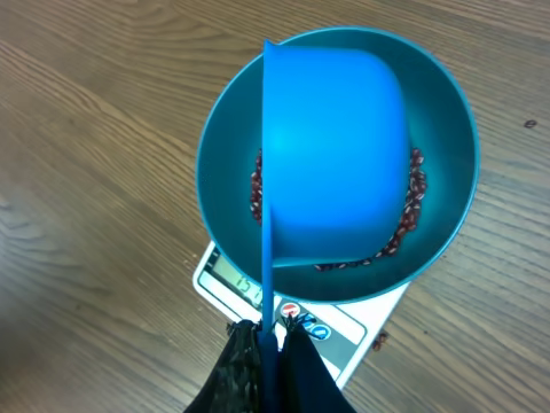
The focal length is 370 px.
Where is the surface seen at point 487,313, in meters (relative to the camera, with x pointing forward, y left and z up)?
(0.266, -0.154, -0.078)

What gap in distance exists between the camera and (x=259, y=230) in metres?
0.281

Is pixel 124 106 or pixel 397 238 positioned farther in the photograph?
pixel 124 106

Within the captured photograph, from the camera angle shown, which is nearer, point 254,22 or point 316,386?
point 316,386

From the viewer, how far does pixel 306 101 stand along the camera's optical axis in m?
0.096

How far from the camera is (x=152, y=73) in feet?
1.330

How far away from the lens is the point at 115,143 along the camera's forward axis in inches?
15.97

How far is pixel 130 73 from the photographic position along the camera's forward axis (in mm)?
416

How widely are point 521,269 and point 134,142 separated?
0.372 metres

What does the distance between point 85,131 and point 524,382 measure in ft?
1.547

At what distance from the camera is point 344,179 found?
9.6cm

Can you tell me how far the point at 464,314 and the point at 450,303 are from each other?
0.47 inches

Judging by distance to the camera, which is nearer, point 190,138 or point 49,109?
point 190,138

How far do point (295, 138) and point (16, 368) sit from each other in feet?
1.495

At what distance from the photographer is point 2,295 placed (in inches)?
16.61

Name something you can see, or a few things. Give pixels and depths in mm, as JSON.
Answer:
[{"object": "blue scoop", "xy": [336, 149], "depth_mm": 95}]

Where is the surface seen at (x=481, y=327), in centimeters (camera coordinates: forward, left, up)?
(26.5, -15.0, -8.8)

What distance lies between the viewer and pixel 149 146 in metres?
0.390
